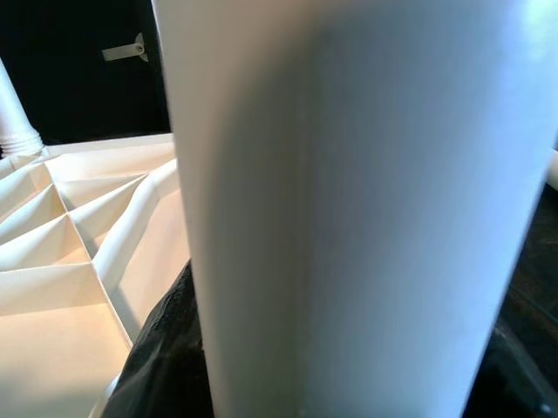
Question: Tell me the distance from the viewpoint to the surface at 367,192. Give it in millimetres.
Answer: 49 millimetres, roughly.

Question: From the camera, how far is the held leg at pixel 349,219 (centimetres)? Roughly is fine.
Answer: Its depth is about 5 centimetres.

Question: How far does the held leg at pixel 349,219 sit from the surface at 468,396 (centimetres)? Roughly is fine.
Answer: Around 4 centimetres.

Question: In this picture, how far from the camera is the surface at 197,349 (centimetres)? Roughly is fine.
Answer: I'd estimate 6 centimetres.

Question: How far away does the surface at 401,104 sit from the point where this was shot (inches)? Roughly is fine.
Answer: Somewhere near 2 inches.

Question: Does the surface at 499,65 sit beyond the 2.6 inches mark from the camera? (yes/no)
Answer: No

